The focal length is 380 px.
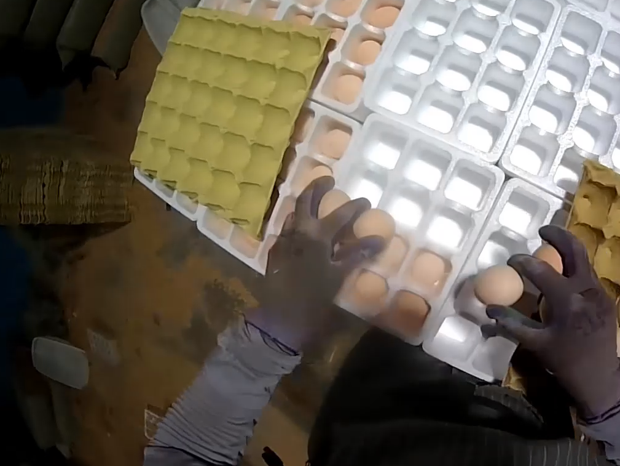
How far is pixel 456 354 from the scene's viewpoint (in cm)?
44.1

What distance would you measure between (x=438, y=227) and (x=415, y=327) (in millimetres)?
135

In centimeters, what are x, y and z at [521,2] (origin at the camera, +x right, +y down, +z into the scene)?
(27.0, -31.3, 37.9)

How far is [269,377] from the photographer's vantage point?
33.0 cm

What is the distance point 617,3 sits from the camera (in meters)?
0.302

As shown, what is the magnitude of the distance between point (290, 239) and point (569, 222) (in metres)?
0.287

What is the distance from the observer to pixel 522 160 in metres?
0.424

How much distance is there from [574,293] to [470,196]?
237 millimetres

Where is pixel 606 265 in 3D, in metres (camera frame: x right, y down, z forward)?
(0.333, 0.046, 0.333)

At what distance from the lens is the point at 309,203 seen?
0.369 metres

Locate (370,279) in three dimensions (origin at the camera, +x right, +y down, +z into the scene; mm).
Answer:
(77, 60, 481)

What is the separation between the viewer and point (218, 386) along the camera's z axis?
32.6cm

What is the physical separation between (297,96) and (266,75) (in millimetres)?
72

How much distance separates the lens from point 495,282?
1.013ft

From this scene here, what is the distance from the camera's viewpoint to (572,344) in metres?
0.237

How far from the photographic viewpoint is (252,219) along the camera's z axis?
491mm
